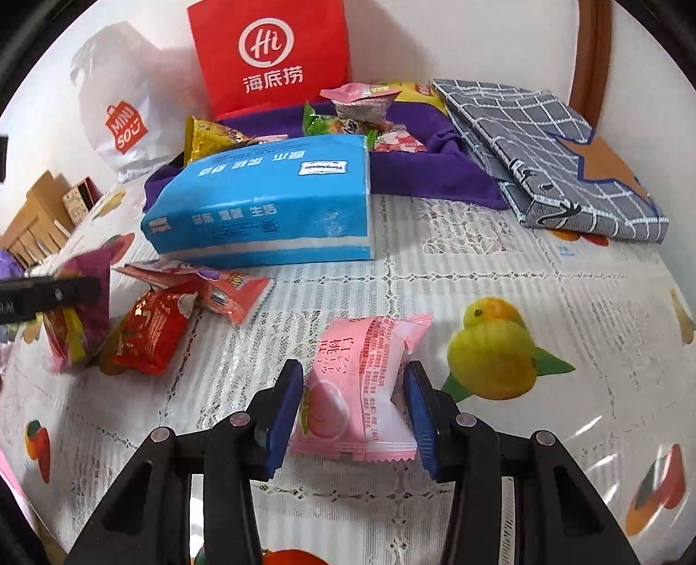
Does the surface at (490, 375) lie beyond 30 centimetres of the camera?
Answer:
No
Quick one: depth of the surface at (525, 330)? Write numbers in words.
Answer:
Thirteen centimetres
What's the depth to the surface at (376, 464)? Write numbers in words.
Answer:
Nine centimetres
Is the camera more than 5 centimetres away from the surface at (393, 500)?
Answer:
Yes
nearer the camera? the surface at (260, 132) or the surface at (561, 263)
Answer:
The surface at (561, 263)
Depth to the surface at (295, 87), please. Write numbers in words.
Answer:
Thirty-two centimetres
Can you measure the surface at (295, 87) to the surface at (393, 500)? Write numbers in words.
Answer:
Forty-five centimetres
